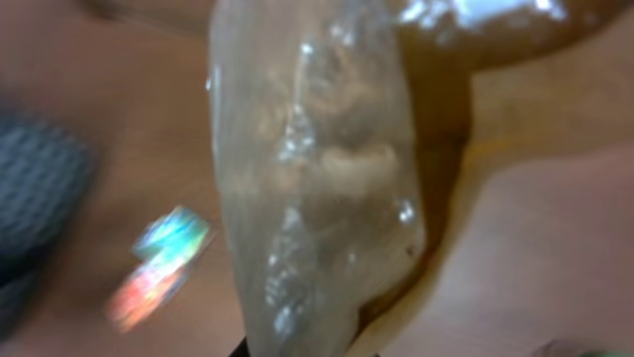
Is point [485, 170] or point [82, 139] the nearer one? point [485, 170]
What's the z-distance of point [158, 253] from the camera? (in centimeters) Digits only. 44.8
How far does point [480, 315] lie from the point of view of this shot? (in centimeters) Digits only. 36.8
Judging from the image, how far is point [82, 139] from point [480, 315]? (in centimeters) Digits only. 69.3
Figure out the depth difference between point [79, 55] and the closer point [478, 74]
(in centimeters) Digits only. 22.3
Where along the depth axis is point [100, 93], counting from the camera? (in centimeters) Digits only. 61.5
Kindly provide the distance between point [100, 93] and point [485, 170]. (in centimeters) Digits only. 68.5
